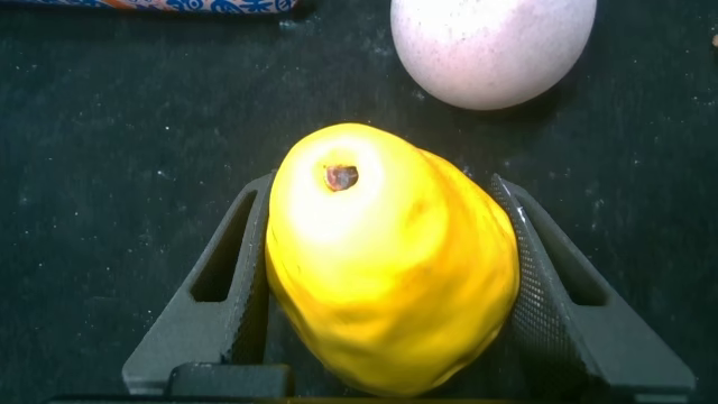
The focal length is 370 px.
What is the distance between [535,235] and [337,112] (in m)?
0.089

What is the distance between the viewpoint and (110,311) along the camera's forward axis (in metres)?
0.134

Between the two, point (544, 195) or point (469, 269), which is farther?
point (544, 195)

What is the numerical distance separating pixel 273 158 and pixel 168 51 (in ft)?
0.228

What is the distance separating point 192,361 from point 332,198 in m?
0.040

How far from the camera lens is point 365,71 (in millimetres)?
152

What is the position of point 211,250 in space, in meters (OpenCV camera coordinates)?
(-0.036, 0.011, 0.089)

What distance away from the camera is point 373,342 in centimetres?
7.3

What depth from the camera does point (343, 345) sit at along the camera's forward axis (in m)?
0.076

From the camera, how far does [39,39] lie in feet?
0.525

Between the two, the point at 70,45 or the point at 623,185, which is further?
the point at 70,45

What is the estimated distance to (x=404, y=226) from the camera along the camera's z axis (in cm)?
6.7

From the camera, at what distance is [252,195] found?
0.109 m

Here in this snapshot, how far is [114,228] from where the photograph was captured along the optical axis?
14.1 centimetres

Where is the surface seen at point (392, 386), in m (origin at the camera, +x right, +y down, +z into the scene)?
(0.008, 0.042, 0.085)

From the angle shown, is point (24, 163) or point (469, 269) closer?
point (469, 269)

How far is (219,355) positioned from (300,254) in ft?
0.078
